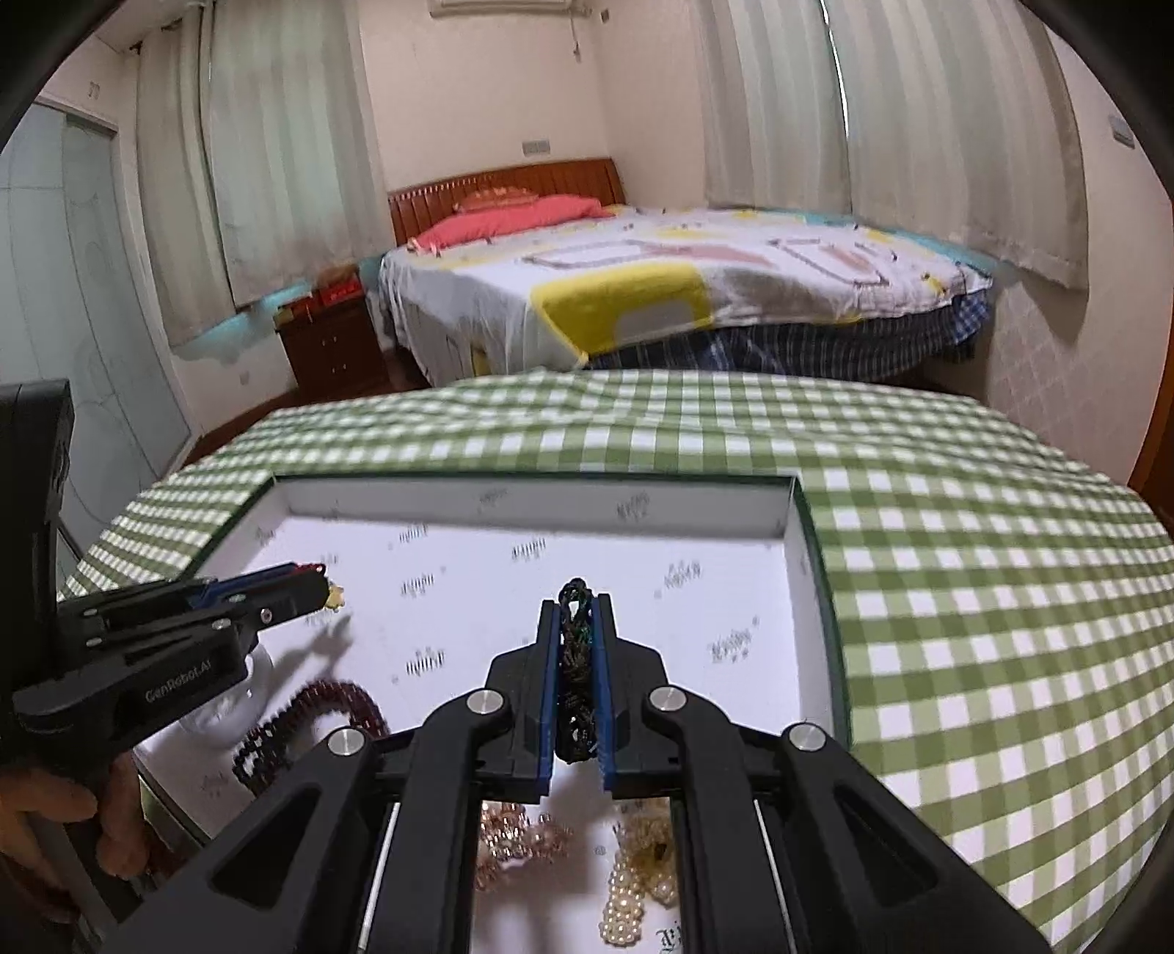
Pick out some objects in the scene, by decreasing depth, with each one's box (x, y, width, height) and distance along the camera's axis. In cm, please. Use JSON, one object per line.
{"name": "brown wooden nightstand", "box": [278, 297, 111, 105], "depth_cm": 181.2}
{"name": "red pillow", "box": [453, 186, 86, 27], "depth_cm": 178.4}
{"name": "red pillow", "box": [408, 195, 204, 58], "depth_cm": 178.0}
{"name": "bed", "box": [379, 159, 612, 226], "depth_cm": 51.9}
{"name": "white shallow box", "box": [136, 474, 714, 480], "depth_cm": 21.6}
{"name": "pearl hair accessory", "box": [474, 802, 98, 90], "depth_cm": 10.9}
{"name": "pearl hair accessory", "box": [599, 799, 79, 148], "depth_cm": 9.5}

